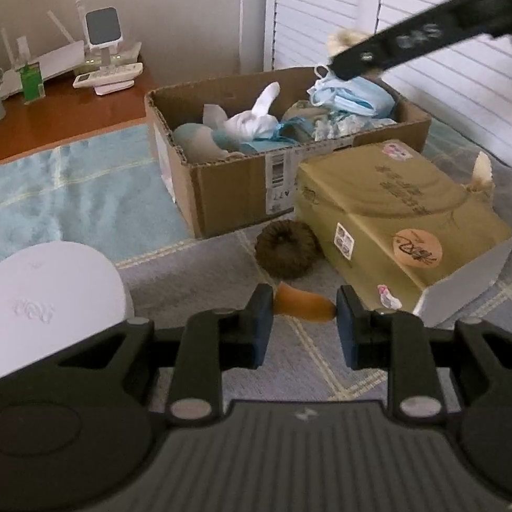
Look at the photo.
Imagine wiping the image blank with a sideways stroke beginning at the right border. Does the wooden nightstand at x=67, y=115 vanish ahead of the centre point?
No

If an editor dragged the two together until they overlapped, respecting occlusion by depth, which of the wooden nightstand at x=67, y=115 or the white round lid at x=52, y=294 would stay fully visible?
The white round lid

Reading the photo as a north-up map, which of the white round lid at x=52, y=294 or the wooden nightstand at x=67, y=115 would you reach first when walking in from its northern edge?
The wooden nightstand

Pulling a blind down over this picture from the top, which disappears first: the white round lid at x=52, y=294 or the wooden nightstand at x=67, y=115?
The wooden nightstand

